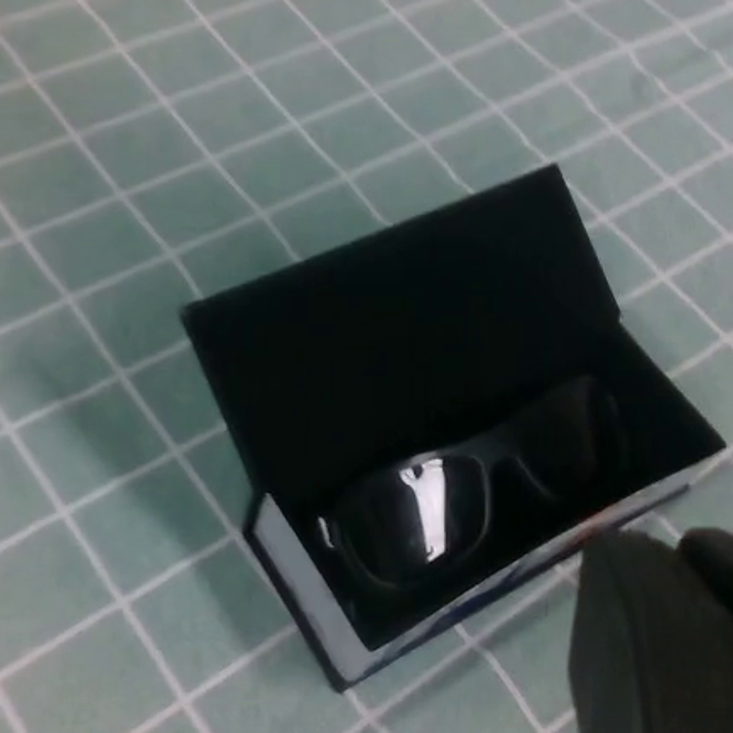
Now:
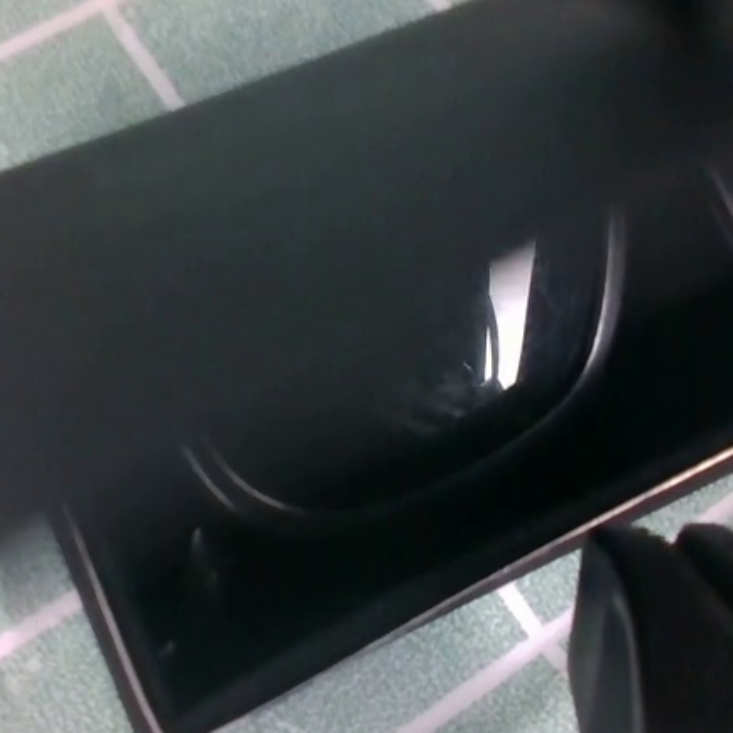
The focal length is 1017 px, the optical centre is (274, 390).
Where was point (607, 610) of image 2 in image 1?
on the gripper
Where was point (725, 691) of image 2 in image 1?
on the gripper
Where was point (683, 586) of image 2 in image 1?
on the gripper
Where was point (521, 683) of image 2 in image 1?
[505, 649]
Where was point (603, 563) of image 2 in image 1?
on the gripper
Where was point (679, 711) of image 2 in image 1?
on the gripper
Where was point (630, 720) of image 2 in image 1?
on the gripper
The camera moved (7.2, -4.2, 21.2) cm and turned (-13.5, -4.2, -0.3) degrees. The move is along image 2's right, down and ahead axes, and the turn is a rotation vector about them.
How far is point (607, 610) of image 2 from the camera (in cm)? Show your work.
In image 1: it moves with the camera, so can't triangulate
Depth by eye ≈ 9.3 cm
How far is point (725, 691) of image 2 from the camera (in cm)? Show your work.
In image 1: it moves with the camera, so can't triangulate
Depth by eye ≈ 7.5 cm
